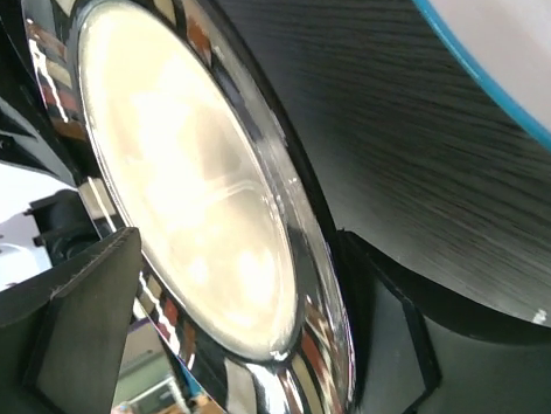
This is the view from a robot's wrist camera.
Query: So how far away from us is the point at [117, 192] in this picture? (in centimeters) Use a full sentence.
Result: Seen from the camera, the point at [117, 192] lies at a depth of 24.0 centimeters.
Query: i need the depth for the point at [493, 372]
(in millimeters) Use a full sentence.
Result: The camera is separated from the point at [493, 372] by 56 millimeters.
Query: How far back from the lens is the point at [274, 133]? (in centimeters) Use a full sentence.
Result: The point at [274, 133] appears at a camera distance of 9.6 centimeters.
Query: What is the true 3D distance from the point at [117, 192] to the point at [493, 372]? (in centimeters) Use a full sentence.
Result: A straight line from the point at [117, 192] to the point at [493, 372] would be 21.6 centimeters long.
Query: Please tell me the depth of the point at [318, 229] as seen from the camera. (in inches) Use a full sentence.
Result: The range from the camera to the point at [318, 229] is 4.0 inches.
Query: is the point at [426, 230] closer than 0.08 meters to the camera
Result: Nope
